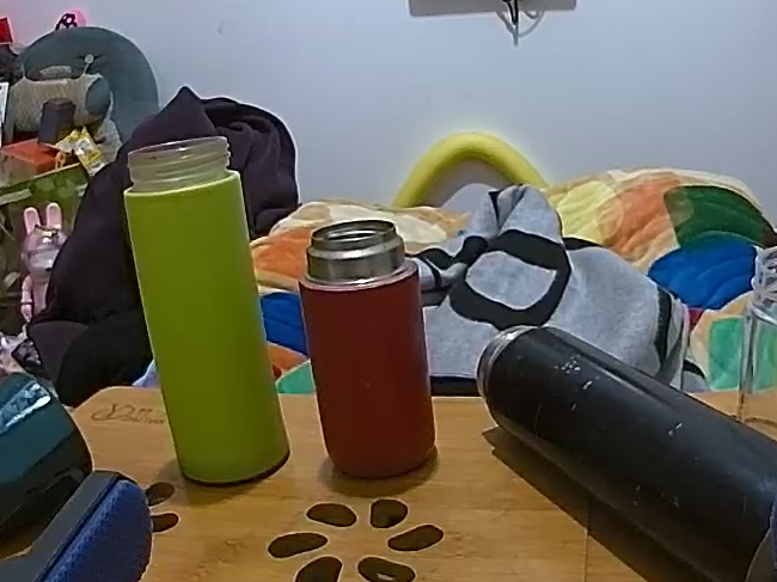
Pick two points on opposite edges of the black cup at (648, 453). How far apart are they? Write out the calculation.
True span ≈ 6.0 cm
Edges: (614, 514), (684, 392)
Span in pixels = sqrt((684 - 614)^2 + (514 - 392)^2) = 141 px
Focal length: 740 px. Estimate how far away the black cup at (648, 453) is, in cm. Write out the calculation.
Depth = focal length * true span / span in pixels = 740 * 6.0 / 141 = 31.5 cm
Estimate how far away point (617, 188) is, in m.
1.13
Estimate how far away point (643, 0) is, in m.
1.75
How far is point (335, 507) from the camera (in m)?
0.36
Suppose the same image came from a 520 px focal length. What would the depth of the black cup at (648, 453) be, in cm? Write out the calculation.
Depth = focal length * true span / span in pixels = 520 * 6.0 / 141 = 22.1 cm
